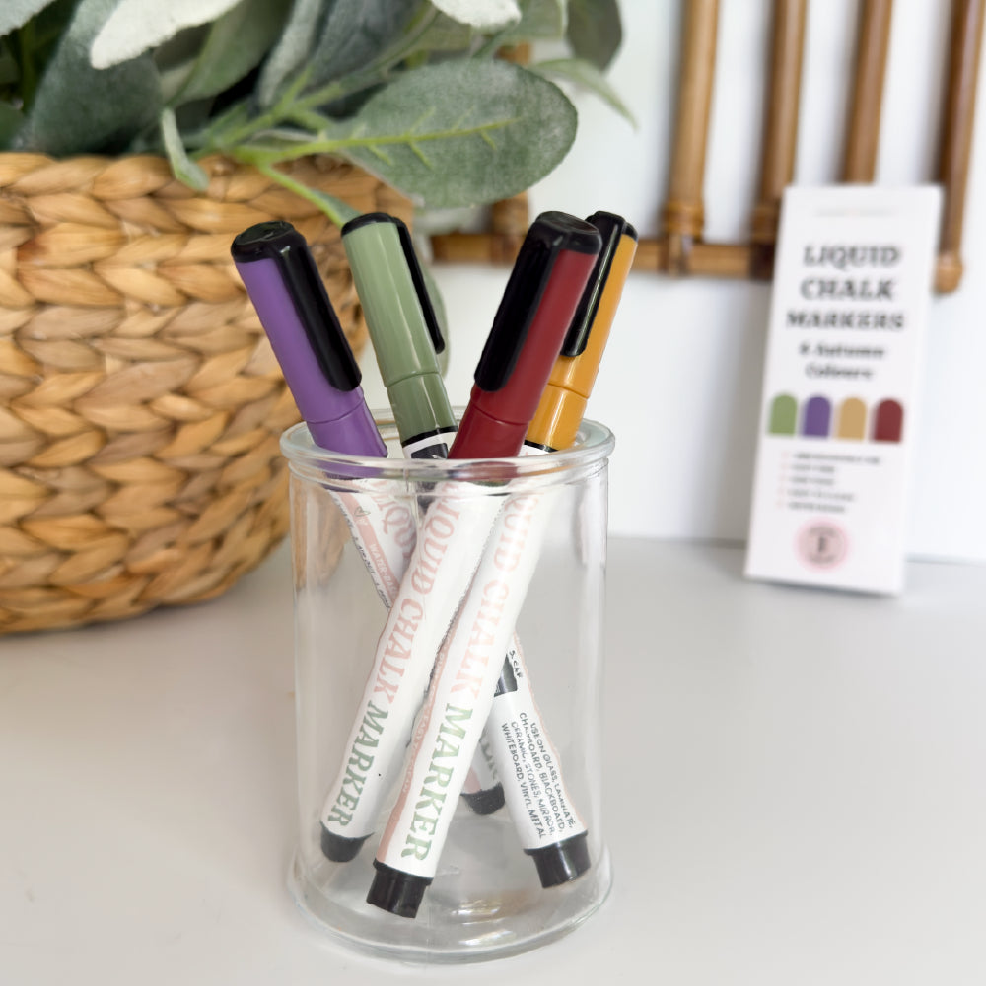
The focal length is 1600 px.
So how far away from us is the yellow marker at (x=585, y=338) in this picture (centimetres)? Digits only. 32.4
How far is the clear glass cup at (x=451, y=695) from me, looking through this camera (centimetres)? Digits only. 31.3
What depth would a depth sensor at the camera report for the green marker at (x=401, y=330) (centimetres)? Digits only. 31.9
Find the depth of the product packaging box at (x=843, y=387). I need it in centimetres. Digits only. 56.0
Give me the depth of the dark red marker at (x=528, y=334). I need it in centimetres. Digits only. 29.8
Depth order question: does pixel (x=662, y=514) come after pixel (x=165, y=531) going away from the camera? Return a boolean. True
